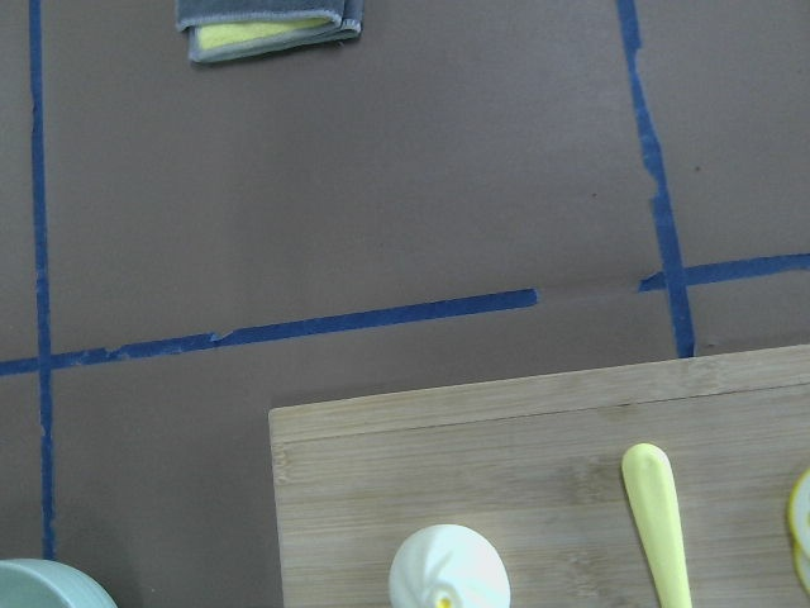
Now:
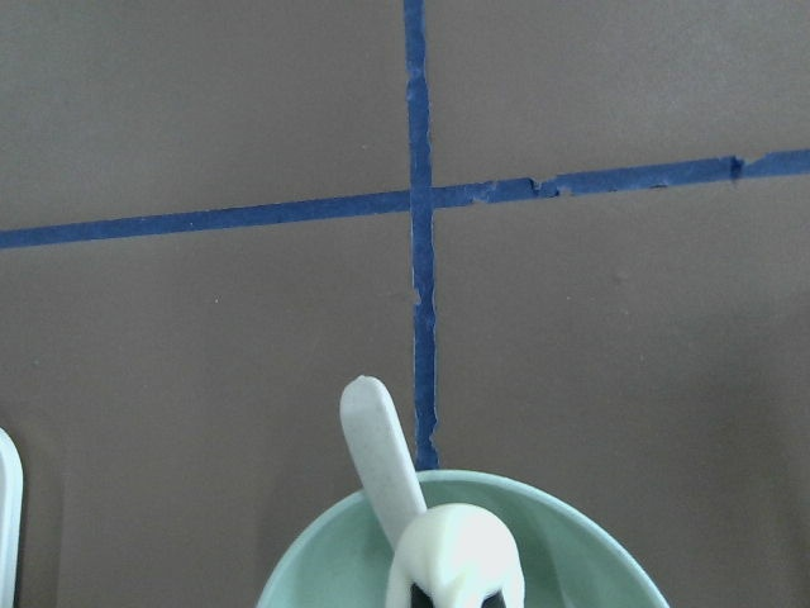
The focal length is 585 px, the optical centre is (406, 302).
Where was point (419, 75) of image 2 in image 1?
[43, 274]
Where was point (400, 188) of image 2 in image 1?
[32, 355]
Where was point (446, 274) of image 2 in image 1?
[58, 414]
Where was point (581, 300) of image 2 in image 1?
[132, 430]
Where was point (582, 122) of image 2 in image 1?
[135, 309]
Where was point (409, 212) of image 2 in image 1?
[37, 372]
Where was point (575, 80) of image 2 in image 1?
[131, 279]
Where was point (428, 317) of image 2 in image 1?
[48, 443]
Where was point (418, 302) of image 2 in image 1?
[43, 433]
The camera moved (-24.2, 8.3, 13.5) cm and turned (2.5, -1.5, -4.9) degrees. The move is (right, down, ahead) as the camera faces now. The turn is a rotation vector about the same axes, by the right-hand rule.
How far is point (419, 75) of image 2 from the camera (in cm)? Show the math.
Same point in image 1: (43, 274)
Lens distortion: small
With the camera's turn undone = (43, 274) rotated by (-2.5, 1.5, 4.9) degrees = (67, 270)
Shift in x = 67 − 419 = -352 px
Pixels from centre = 67 − 406 = -339 px
Depth = (focal length × move right − pixels from centre × move ahead) ÷ shift = (585 × (-24.2) − (-339) × 13.5) ÷ (-352) = (-14157 − (-4576.5)) ÷ (-352) = -9580.5 ÷ (-352) = 27.2 cm
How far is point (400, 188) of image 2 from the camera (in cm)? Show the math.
Same point in image 1: (32, 355)
Lens distortion: small
With the camera's turn undone = (32, 355) rotated by (-2.5, 1.5, 4.9) degrees = (48, 349)
Shift in x = 48 − 400 = -352 px
Pixels from centre = 48 − 406 = -358 px
Depth = (focal length × move right − pixels from centre × move ahead) ÷ shift = (585 × (-24.2) − (-358) × 13.5) ÷ (-352) = (-14157 − (-4833)) ÷ (-352) = -9324 ÷ (-352) = 26.5 cm
